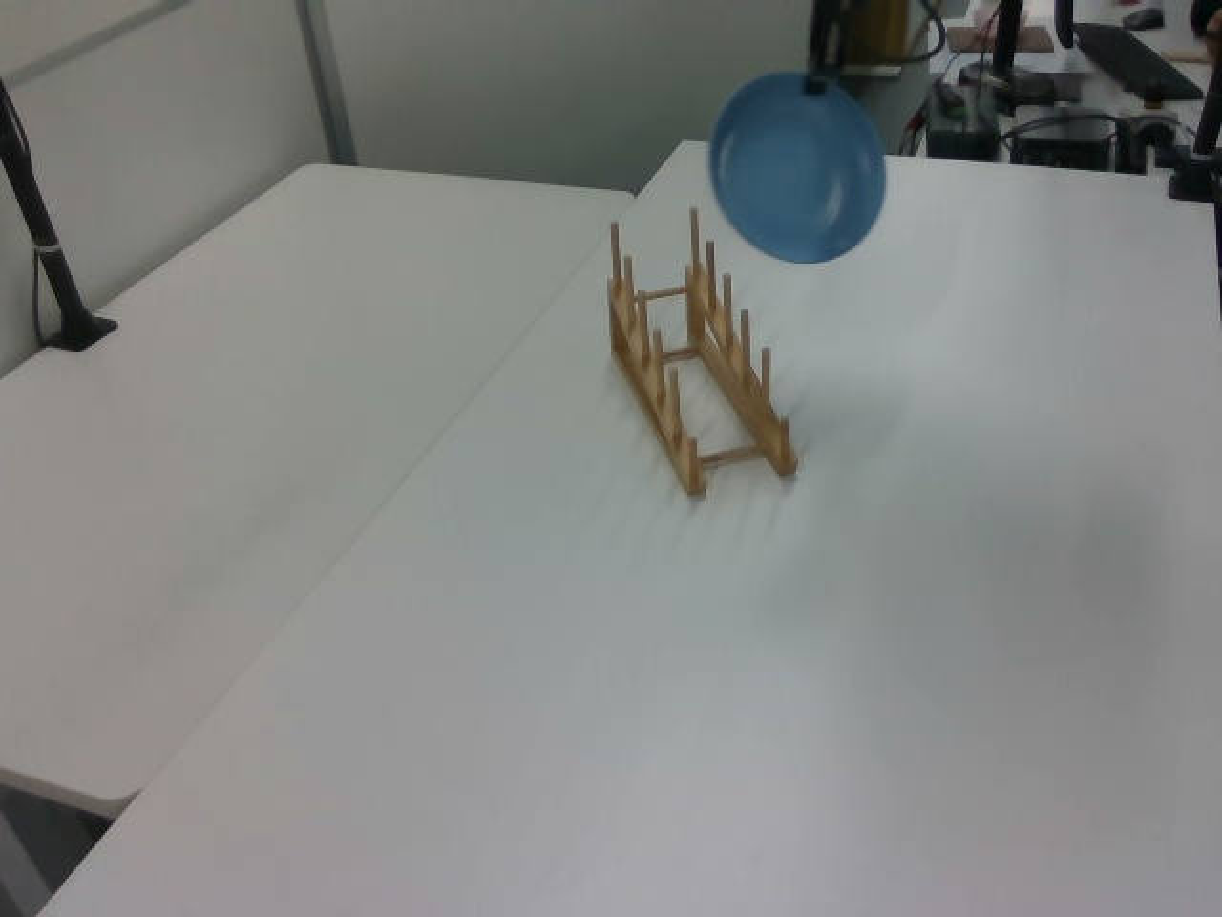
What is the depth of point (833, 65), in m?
1.096
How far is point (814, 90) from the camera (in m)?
1.188
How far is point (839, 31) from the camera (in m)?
1.089
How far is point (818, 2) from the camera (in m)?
1.071
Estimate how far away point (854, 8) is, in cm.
106.8
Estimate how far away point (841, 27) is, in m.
1.086
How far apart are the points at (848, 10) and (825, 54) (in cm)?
4.4
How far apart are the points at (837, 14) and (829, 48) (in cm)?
3.2
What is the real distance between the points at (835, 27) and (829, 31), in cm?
0.6
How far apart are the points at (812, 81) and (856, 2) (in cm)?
12.0
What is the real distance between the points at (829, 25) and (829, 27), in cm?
0.3
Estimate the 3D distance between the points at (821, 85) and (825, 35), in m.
0.091
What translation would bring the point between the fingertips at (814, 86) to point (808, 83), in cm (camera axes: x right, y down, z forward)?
-0.8, 0.1, -1.4
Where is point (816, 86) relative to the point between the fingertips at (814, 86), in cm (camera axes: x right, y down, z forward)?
-0.1, 0.6, -1.7
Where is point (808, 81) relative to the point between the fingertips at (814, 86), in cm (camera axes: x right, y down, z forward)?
-0.9, -0.1, -1.7
